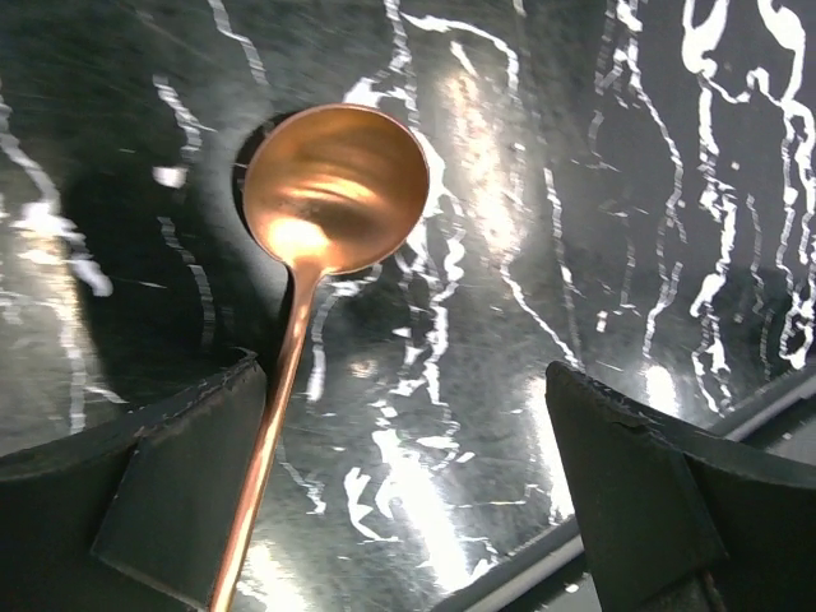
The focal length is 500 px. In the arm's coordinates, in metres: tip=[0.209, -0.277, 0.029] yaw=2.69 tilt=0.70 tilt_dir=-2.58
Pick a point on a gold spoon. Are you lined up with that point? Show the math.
Gold spoon: pixel (335, 185)
Where the gripper would land if it went straight down: (379, 352)
Gap right in the picture ≈ -0.015 m
Gap up in the picture ≈ 0.055 m
Picture right, in the arm's axes = (cos(yaw), sin(yaw)) = (cos(2.69), sin(2.69)) = (-0.900, 0.436)
Picture up, in the arm's axes = (-sin(yaw), cos(yaw)) = (-0.436, -0.900)
Move = gap right × picture right + gap up × picture up = -0.015 × (-0.900, 0.436) + 0.055 × (-0.436, -0.900) = (-0.010, -0.056) m
Target = tip + move = (0.209, -0.277) + (-0.010, -0.056) = (0.199, -0.333) m
Length of the move = √((-0.010)² + (-0.056)²) = 0.057 m
Lined up (within 0.02 m)? 0.057 ≥ 0.02, so no
